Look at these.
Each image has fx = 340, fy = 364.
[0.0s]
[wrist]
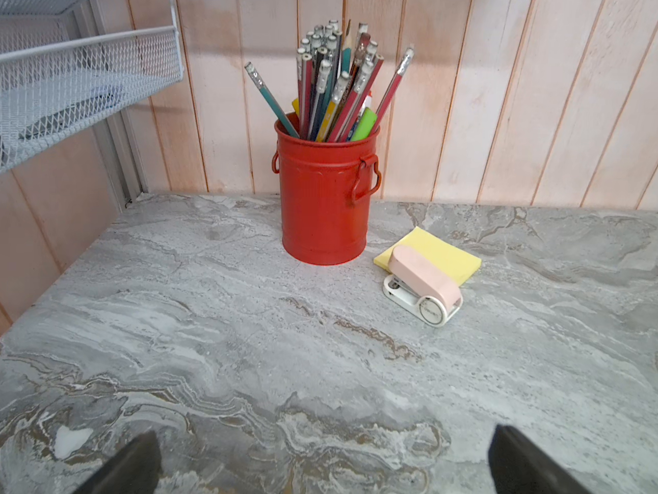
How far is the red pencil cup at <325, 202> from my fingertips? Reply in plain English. It measures 22.0 cm.
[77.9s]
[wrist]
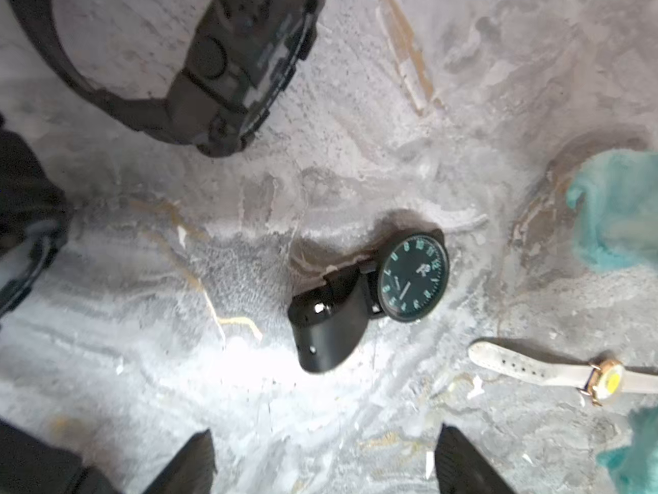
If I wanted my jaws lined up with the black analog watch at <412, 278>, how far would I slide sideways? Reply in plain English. Best guess: 3.9 cm to the right.
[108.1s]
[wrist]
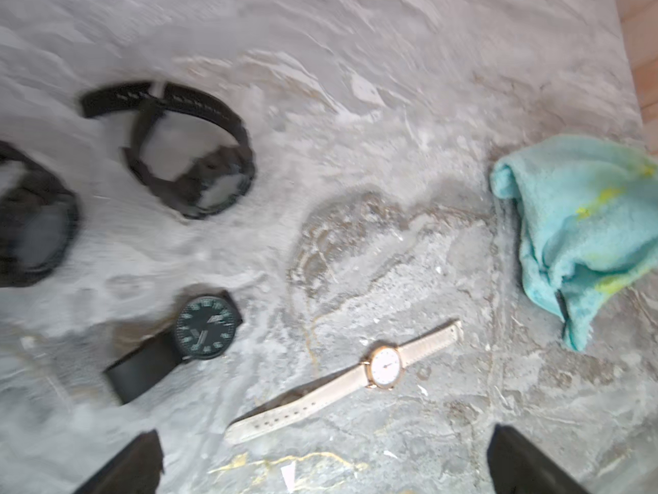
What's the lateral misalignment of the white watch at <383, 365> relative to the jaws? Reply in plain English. Something like 4.7 cm to the right.
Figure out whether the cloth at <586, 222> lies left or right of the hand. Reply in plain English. Confirmed: right.
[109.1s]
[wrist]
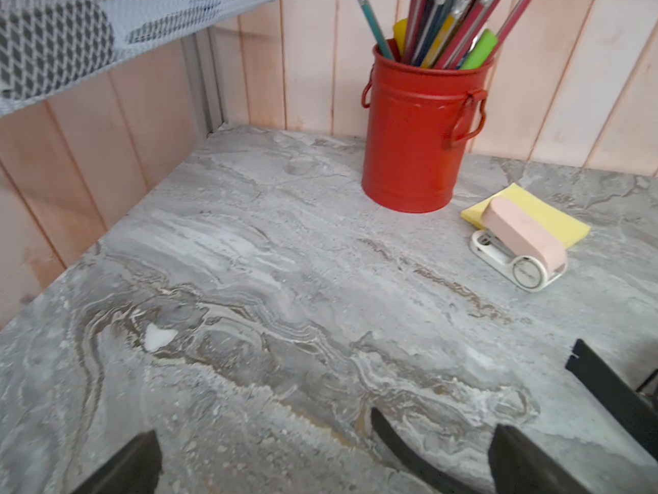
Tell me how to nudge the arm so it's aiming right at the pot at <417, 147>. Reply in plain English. I'd say 7.2 cm to the right and 3.3 cm up.
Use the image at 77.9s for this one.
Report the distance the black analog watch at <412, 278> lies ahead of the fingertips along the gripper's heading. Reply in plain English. 7.0 cm in the pointing direction.
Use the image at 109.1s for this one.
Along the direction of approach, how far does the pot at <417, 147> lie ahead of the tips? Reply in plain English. 21.2 cm.
